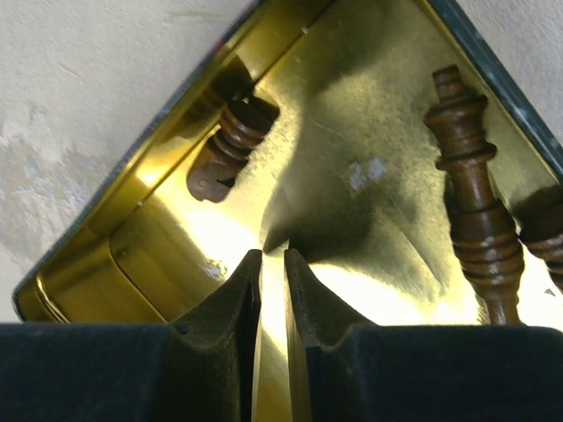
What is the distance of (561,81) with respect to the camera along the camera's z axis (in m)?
0.11

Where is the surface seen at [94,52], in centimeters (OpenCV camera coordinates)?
(-7.5, -6.4, 15.4)

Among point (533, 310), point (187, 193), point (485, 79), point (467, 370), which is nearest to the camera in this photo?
point (467, 370)

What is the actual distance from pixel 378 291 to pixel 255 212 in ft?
0.18

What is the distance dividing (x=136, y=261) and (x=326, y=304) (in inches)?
4.54

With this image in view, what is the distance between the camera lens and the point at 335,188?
0.451 ft

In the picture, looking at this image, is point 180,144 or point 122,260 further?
point 122,260

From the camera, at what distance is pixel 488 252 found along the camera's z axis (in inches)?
4.30

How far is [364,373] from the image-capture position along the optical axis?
0.112 feet

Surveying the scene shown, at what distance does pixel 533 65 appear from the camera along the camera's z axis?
106 millimetres

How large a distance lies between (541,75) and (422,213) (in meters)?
0.05

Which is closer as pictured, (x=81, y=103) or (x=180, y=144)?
(x=180, y=144)

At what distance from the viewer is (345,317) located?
8.3cm

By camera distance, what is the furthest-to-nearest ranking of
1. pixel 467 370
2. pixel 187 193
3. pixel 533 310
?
pixel 187 193 → pixel 533 310 → pixel 467 370

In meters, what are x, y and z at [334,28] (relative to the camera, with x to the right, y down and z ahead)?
(0.016, -0.055, 0.117)

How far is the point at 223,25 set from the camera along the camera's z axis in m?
0.13

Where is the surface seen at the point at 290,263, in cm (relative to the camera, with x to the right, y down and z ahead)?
(0.3, 1.7, 12.7)

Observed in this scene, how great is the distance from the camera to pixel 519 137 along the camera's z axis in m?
0.11

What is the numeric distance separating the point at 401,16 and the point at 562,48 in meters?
0.04

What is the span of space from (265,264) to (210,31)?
0.294 ft

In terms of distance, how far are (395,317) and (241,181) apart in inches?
3.11

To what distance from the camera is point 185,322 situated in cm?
8.0

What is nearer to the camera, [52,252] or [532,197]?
[532,197]
